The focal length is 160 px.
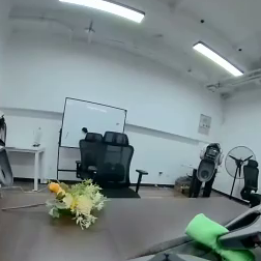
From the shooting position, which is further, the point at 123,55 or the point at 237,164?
the point at 123,55

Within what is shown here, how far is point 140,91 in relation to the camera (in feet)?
11.851

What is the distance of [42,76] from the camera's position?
3.062 meters

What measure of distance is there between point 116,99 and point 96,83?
52.0cm

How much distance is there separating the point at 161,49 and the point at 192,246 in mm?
3838

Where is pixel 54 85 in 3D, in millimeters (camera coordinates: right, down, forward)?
(-1480, -921, 3125)

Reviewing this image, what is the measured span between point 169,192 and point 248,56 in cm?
364.0

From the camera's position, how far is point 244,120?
360.6 cm

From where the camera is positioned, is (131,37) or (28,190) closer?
(28,190)

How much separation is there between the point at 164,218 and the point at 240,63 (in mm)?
3998

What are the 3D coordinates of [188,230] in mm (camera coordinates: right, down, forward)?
(107, 185, 237)

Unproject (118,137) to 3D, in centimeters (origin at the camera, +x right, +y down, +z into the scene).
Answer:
(-15.8, 8.6, 212.0)

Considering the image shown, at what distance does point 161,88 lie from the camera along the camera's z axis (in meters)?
3.774

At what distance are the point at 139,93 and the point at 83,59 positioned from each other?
1.358m

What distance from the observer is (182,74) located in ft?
12.990

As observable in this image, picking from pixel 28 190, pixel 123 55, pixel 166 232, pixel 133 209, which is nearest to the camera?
pixel 166 232

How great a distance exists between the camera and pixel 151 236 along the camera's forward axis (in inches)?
13.84

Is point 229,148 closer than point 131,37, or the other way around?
point 131,37

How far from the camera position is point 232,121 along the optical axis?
13.078ft

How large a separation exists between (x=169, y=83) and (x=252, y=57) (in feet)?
6.480

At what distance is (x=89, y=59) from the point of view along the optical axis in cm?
332.6

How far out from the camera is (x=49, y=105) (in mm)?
3089

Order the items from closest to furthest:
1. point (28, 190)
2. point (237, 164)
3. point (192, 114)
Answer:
point (28, 190)
point (237, 164)
point (192, 114)
